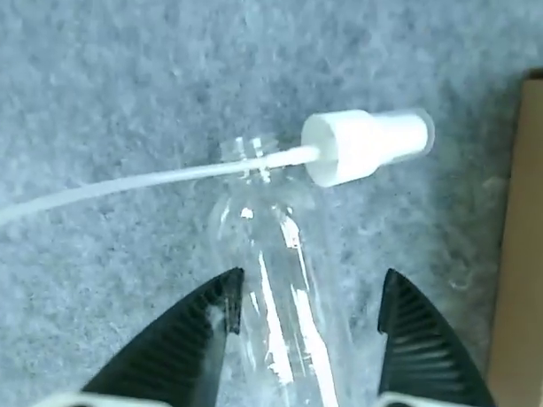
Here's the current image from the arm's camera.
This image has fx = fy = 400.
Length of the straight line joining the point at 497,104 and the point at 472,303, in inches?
3 inches
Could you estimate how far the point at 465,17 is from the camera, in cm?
13 centimeters
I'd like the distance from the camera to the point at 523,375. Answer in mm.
148 millimeters
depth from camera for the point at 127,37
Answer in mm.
135 millimeters
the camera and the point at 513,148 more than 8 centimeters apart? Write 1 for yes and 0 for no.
1
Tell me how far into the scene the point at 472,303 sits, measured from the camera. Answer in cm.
17 centimeters
